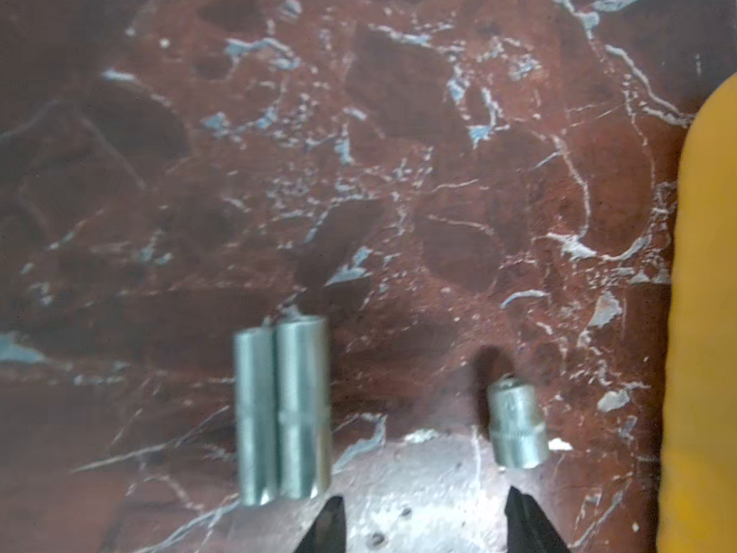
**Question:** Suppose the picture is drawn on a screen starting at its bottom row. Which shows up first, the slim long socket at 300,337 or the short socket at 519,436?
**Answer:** The short socket.

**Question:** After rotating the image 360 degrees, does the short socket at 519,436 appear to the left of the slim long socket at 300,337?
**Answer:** No.

